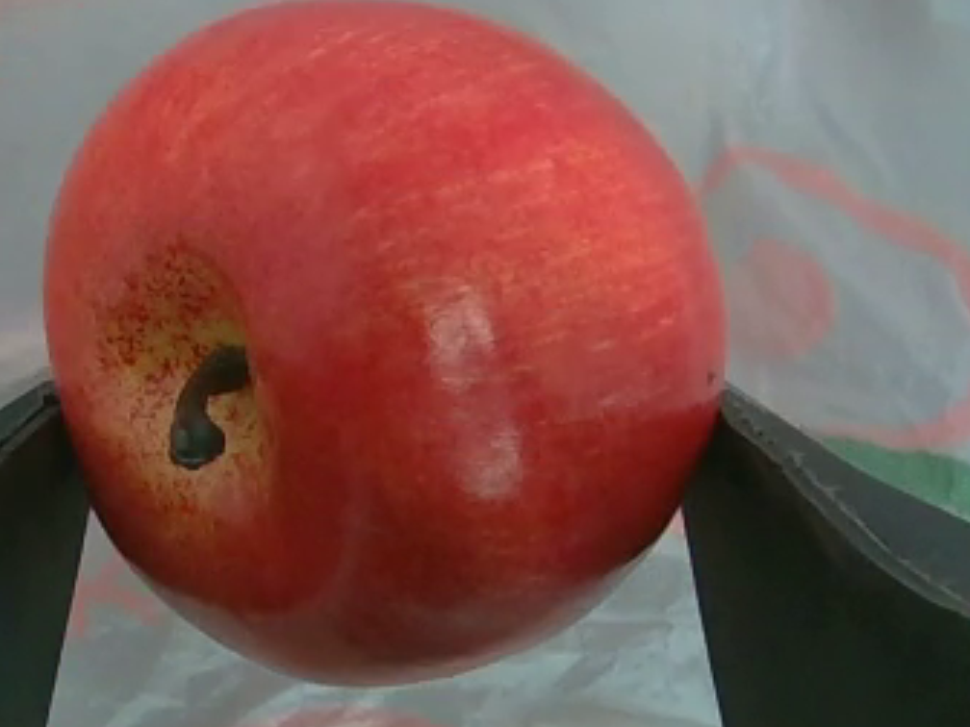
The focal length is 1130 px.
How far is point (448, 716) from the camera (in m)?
0.21
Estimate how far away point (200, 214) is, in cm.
11.2
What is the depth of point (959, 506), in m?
0.24
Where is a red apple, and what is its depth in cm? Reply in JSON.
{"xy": [391, 333], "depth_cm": 10.3}
